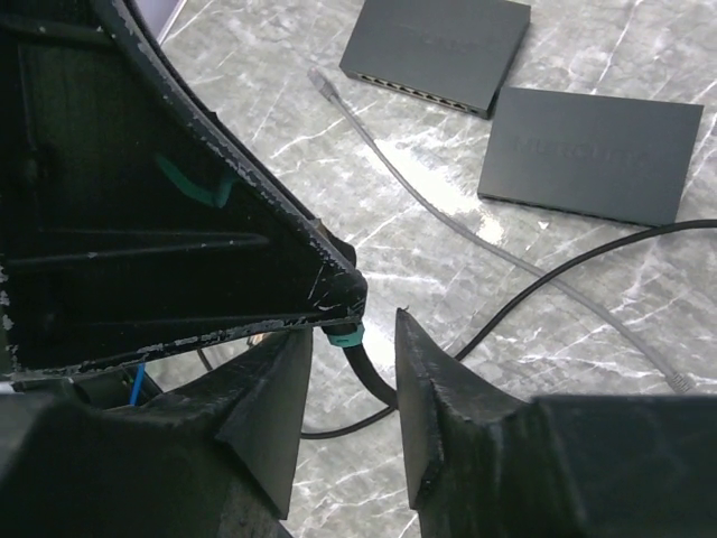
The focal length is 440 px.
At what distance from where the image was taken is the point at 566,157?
1.239 feet

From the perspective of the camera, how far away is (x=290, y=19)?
0.49 metres

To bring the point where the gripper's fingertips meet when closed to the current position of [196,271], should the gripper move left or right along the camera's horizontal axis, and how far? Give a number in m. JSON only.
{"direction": "left", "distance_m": 0.034}

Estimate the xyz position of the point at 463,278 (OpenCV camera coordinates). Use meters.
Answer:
(0.093, 0.011, 0.424)

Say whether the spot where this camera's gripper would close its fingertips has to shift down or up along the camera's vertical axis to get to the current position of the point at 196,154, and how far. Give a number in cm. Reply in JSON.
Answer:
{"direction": "up", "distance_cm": 4.2}

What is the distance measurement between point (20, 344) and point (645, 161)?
0.42 m

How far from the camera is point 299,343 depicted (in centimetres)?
12.3

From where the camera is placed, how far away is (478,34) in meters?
0.40

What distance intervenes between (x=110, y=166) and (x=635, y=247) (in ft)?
1.34

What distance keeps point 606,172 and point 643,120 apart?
5.0cm

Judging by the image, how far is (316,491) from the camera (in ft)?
1.52

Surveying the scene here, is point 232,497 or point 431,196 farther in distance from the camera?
point 431,196

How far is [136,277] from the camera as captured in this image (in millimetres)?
97

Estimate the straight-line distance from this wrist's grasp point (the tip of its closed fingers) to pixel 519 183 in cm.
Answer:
29.3

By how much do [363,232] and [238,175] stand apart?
1.191ft

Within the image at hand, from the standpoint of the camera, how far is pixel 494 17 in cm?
39.9

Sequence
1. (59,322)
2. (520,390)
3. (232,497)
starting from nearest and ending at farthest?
1. (232,497)
2. (59,322)
3. (520,390)

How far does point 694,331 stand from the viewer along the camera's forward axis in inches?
14.27

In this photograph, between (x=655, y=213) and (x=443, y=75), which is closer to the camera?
(x=655, y=213)

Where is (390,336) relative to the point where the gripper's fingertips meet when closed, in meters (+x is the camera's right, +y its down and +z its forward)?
(0.029, 0.052, 0.295)

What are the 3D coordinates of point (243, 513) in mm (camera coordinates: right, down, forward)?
(-21, 43, 75)

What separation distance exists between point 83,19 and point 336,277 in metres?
0.07

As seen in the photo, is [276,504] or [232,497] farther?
[276,504]

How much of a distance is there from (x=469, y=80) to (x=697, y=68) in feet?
0.62

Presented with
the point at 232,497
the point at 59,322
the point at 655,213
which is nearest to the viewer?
the point at 232,497

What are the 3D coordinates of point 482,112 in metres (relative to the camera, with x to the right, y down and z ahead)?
(0.108, -0.144, 0.410)

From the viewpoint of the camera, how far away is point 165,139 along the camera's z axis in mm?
88
